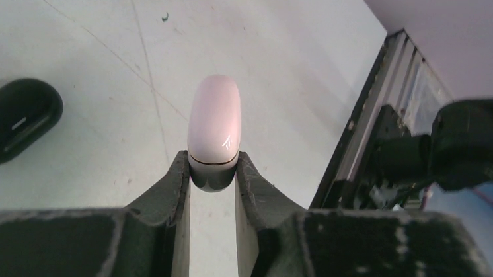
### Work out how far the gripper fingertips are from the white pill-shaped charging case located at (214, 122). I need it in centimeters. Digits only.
3.4

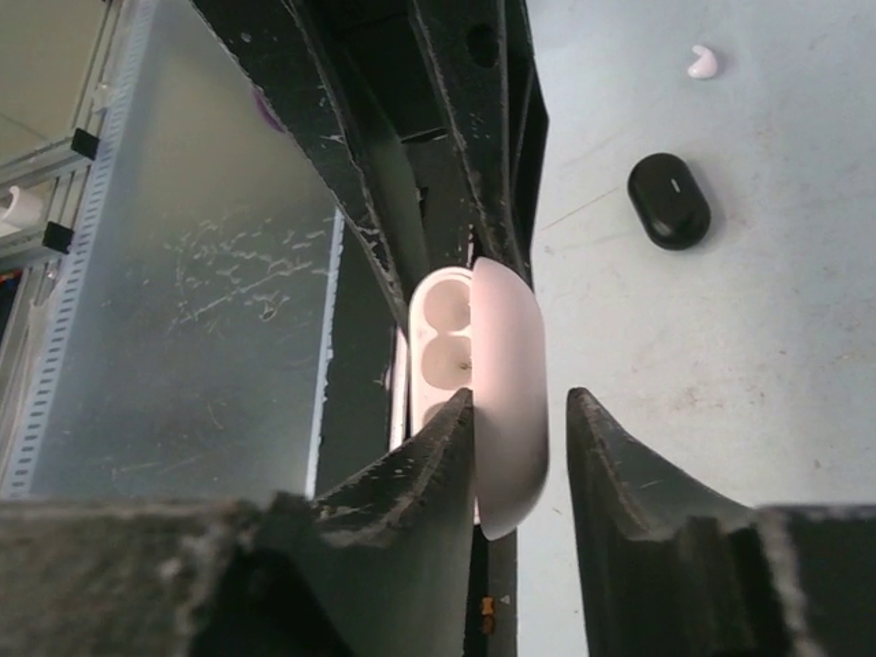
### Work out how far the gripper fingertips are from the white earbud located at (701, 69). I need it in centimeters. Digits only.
32.1

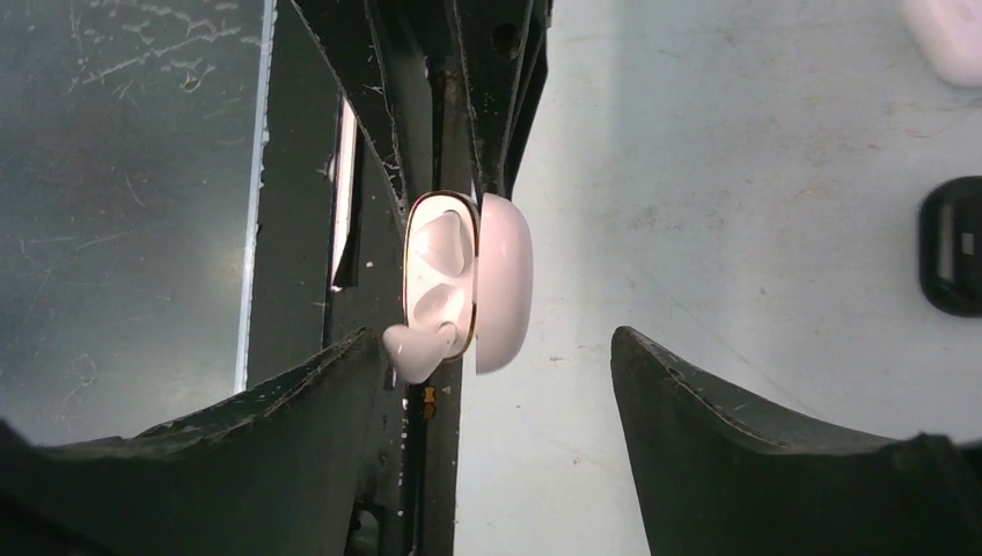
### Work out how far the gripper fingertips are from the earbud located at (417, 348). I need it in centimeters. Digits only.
2.3

